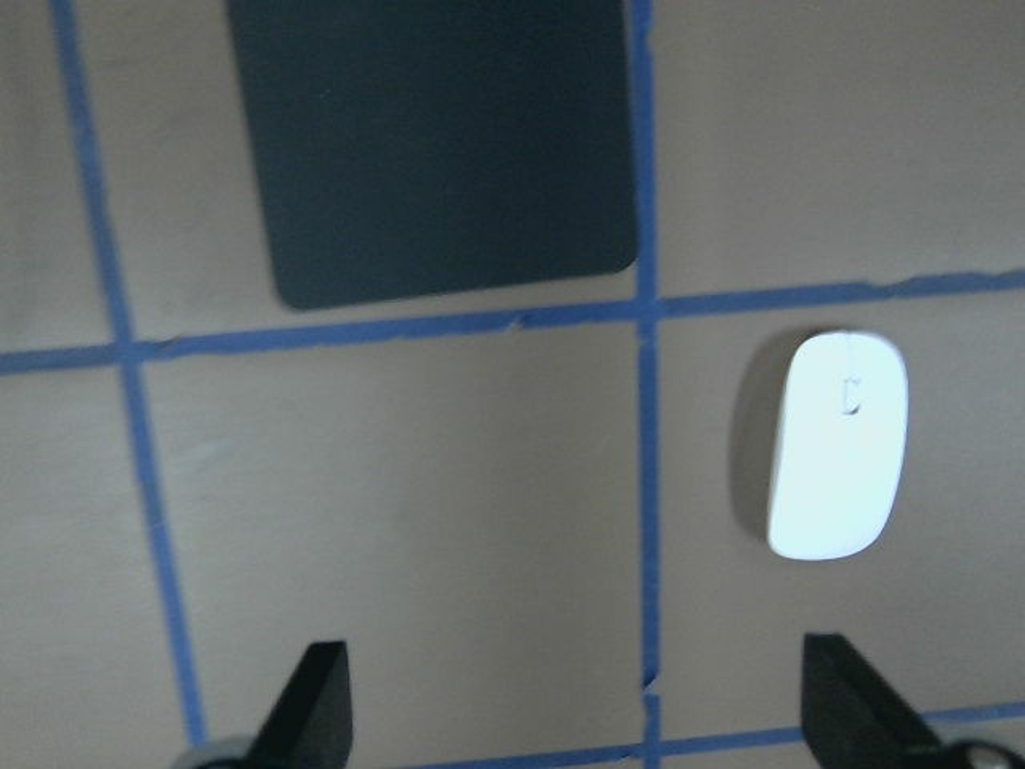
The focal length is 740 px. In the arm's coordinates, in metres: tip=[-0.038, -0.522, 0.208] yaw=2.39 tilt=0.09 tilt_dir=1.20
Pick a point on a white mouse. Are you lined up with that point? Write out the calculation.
White mouse: pixel (836, 444)
Going straight down, the gripper lands at: (527, 425)
Error right in the picture ≈ 0.148 m
Error up in the picture ≈ -0.013 m
Picture right, in the arm's axes = (cos(yaw), sin(yaw)) = (cos(2.39), sin(2.39)) = (-0.731, 0.683)
Picture up, in the arm's axes = (-sin(yaw), cos(yaw)) = (-0.683, -0.731)
Move = error right · picture right + error up · picture up = 0.148 · (-0.731, 0.683) + (-0.013) · (-0.683, -0.731) = (-0.099, 0.111) m
Target = tip + move = (-0.038, -0.522) + (-0.099, 0.111) = (-0.137, -0.411) m
Distance to move = √((-0.099)² + 0.111²) = 0.149 m
Lined up (within 0.02 m)? 0.149 ≥ 0.02, so no
